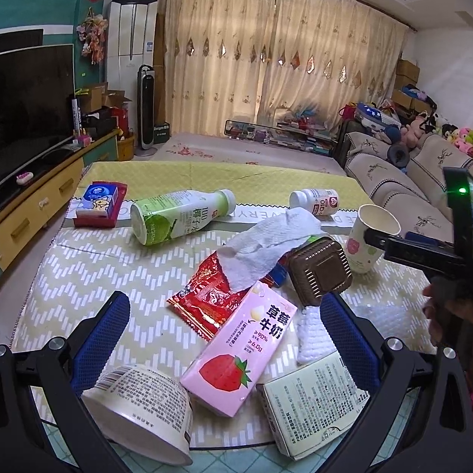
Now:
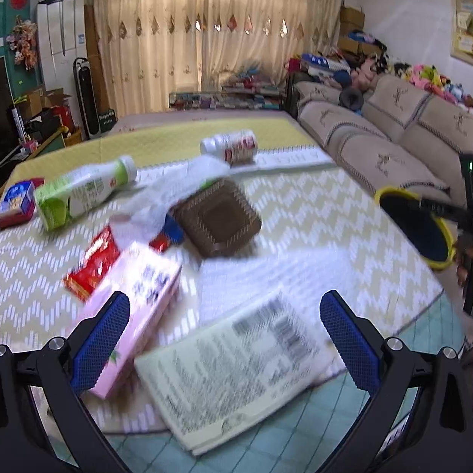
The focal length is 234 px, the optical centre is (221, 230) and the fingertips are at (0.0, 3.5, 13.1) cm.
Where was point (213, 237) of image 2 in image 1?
[317, 286]
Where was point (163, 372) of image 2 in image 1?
[287, 394]
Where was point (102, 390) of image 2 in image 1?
[228, 409]
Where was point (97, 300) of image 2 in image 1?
[229, 330]
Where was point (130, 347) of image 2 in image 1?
[260, 374]
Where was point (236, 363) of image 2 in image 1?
[339, 387]
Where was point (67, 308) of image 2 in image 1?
[170, 330]
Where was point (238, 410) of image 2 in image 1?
[334, 422]
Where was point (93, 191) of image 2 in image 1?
[198, 218]
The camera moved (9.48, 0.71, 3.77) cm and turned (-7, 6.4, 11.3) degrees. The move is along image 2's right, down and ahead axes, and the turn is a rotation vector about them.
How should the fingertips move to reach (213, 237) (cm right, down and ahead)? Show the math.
Same point in image 1: (317, 286)
Lens distortion: too large to triangulate
Depth by eye ≈ 21.2 cm
Right of the camera = (x − centre x) × depth / focal length = (213 − 221) × 21.2 / 234 = -0.7 cm
Down from the camera = (y − centre y) × depth / focal length = (237 − 230) × 21.2 / 234 = 0.6 cm
From the fingertips = (right, down, depth) − fingertips = (-0.7, 0.6, 21.2) − (0.0, 3.5, 13.1) = (-0.7, -2.9, 8.1) cm
If I closed now, would that point be between the fingertips? no
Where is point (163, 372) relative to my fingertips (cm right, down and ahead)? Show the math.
Same point in image 1: (287, 394)
Lens distortion: too large to triangulate
Depth by eye ≈ 12.7 cm
Right of the camera ≈ -3.8 cm
Down from the camera ≈ 9.1 cm
From the fingertips = (right, down, depth) − fingertips = (-3.8, 9.1, 12.7) − (0.0, 3.5, 13.1) = (-3.8, 5.6, -0.4) cm
If I closed now, would that point be between the fingertips? no
